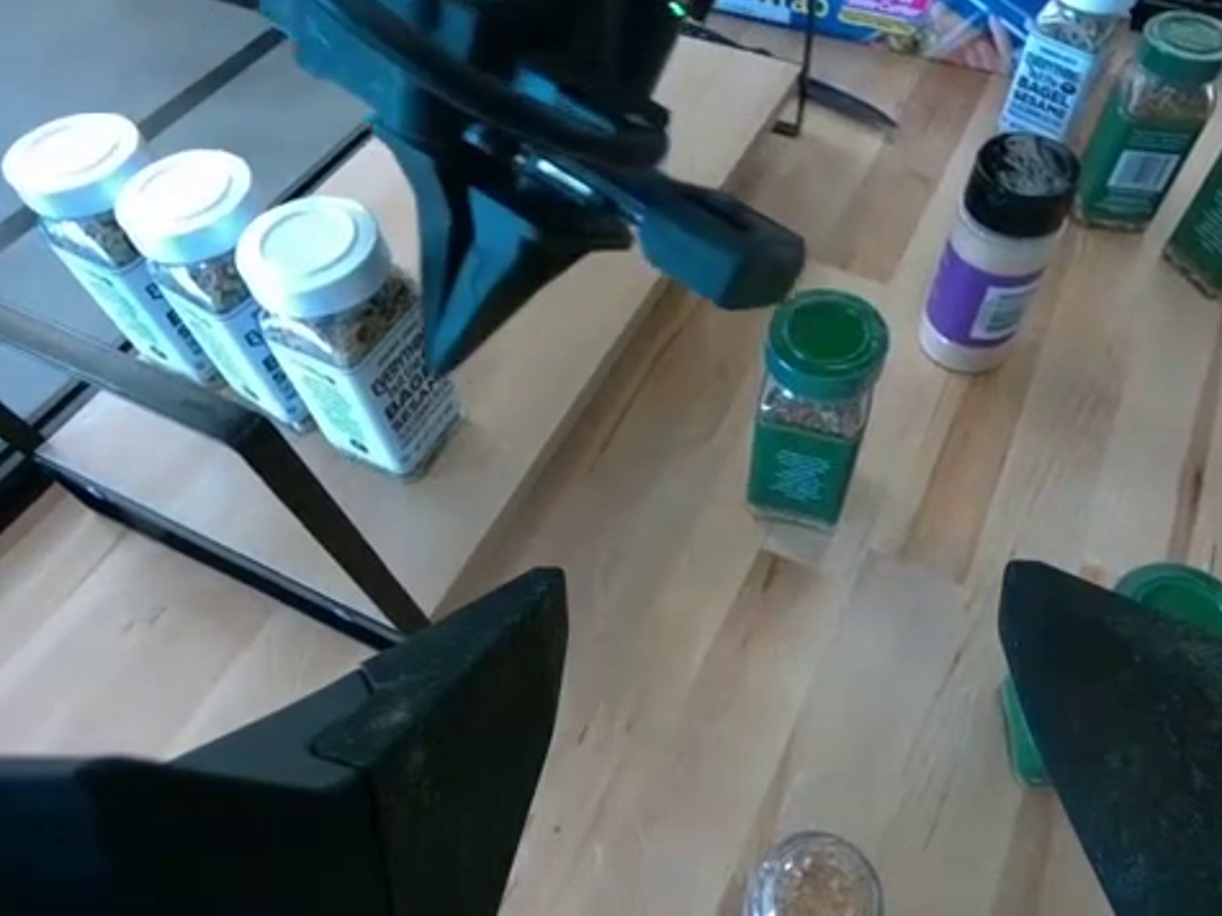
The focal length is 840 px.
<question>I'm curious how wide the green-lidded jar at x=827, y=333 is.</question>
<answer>0.039 m</answer>
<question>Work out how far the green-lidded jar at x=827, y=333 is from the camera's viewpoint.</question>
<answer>0.300 m</answer>
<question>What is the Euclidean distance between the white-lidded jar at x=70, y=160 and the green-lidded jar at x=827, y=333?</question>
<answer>0.272 m</answer>
